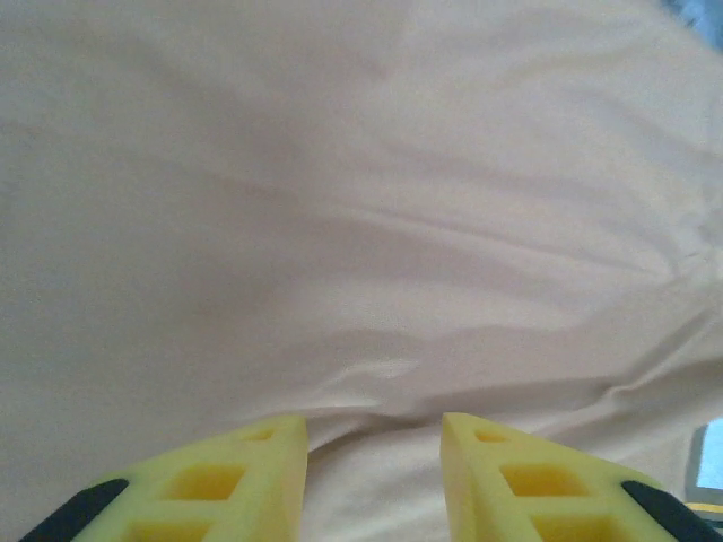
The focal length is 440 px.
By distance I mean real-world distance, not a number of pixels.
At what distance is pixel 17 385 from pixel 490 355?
14.0cm

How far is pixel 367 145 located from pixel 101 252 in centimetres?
8.4

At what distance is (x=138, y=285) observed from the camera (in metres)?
0.12

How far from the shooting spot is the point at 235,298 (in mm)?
128

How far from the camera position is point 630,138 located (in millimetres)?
184

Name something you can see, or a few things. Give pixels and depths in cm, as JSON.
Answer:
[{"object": "t-shirt", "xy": [339, 226], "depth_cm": 13.9}]

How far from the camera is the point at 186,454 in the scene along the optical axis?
0.235 feet

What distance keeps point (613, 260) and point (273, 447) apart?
160mm

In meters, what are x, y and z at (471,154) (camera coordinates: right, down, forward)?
(0.037, -0.042, 0.157)

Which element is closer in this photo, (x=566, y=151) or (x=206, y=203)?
(x=206, y=203)

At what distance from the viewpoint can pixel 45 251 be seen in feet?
0.37

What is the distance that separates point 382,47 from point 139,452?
14.2cm

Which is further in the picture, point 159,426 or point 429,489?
point 429,489

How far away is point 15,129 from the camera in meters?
0.11

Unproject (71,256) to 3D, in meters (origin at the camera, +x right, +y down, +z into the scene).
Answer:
(-0.077, -0.004, 0.114)

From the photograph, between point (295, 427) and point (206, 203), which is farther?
point (206, 203)

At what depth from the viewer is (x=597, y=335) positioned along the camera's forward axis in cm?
17.5

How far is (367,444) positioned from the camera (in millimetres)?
141
